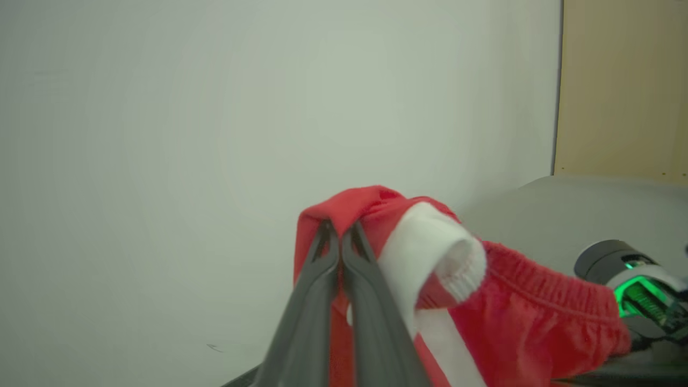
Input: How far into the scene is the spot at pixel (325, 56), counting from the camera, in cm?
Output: 72.1 centimetres
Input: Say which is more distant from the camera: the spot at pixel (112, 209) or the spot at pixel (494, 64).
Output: The spot at pixel (494, 64)
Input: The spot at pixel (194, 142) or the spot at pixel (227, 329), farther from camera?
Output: The spot at pixel (227, 329)
